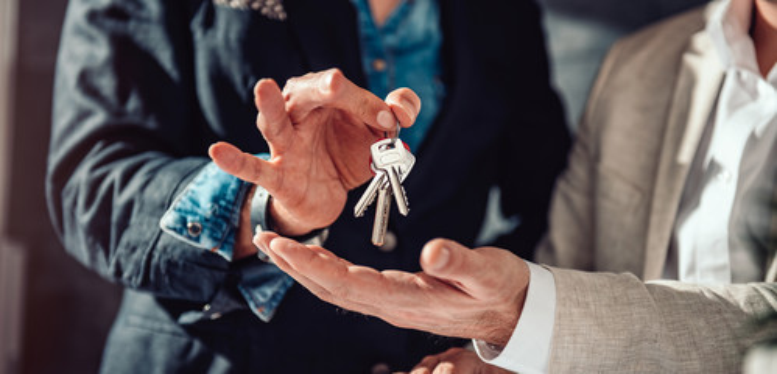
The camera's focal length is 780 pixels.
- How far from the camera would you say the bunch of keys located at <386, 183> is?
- Somewhere near 52.2cm.
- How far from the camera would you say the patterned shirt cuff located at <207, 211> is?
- Somewhere near 60.3cm.
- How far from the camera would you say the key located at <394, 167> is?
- Somewhere near 51.4cm.
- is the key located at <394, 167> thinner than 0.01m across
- Nope.
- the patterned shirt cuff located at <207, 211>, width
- Roughly 6.1cm.
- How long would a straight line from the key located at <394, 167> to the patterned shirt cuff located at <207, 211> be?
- About 17.2cm.
